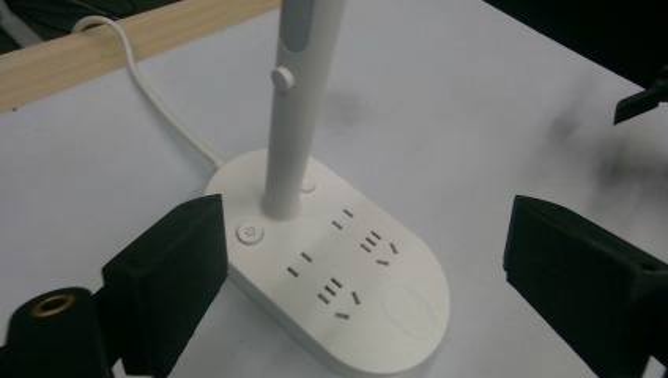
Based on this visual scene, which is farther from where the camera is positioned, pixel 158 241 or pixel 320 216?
pixel 320 216

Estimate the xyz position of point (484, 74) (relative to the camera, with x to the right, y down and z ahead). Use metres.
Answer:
(0.186, -0.142, 0.421)

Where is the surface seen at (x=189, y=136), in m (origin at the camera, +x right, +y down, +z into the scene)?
(-0.113, -0.042, 0.267)

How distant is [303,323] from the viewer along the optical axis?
190 mm

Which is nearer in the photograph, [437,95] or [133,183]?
[133,183]

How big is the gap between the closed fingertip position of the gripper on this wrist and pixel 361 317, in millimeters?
108

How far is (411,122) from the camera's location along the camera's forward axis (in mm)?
347

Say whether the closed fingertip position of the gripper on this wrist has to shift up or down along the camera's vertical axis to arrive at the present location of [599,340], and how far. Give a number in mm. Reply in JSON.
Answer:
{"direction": "down", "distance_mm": 23}

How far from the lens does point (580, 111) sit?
42.0cm

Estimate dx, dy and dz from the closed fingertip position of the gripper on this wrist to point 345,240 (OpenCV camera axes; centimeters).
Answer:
(-0.2, 2.6, 11.0)

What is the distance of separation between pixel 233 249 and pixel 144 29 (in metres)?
0.30

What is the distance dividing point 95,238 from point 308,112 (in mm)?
175

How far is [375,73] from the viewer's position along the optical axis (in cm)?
37.9

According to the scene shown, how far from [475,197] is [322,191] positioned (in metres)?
0.15

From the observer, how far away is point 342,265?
0.699ft

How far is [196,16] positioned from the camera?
39.5 cm

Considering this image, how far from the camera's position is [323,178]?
0.810 ft

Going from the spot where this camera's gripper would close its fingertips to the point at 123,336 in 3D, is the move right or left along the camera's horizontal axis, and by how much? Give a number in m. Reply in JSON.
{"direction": "left", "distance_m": 0.049}

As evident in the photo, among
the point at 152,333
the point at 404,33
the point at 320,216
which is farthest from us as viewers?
the point at 404,33

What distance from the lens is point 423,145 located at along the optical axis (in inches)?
13.05

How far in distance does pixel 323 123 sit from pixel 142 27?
23.4cm

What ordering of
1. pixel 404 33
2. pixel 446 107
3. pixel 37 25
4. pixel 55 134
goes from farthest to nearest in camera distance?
1. pixel 37 25
2. pixel 404 33
3. pixel 446 107
4. pixel 55 134

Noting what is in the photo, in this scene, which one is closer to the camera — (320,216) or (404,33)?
(320,216)

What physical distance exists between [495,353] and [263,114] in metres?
0.26

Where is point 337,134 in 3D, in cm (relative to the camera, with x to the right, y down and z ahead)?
(0.3, -5.0, 31.6)

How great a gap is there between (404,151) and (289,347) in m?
0.20

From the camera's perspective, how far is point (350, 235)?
22.6 cm
